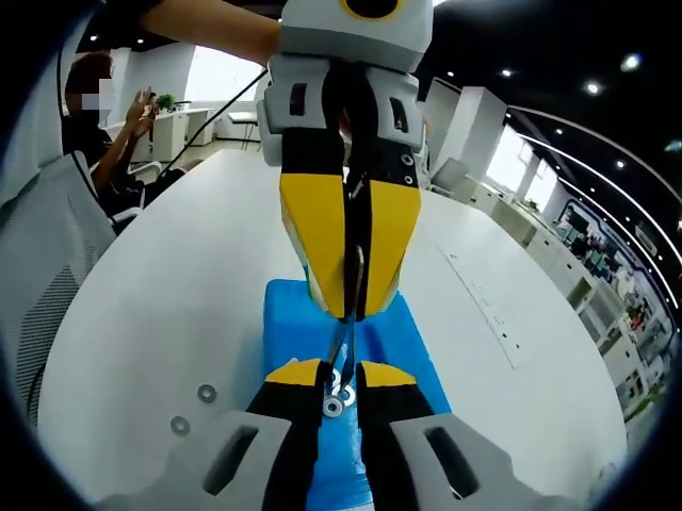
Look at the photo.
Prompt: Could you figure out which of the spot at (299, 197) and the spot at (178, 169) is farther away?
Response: the spot at (178, 169)

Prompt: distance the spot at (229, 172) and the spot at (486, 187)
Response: 341.3 cm

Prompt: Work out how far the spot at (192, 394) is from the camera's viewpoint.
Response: 12.2 cm

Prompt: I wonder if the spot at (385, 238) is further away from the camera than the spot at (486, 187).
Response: no

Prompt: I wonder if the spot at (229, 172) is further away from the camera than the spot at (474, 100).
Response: no

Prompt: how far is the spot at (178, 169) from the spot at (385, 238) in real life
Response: 93.1 cm

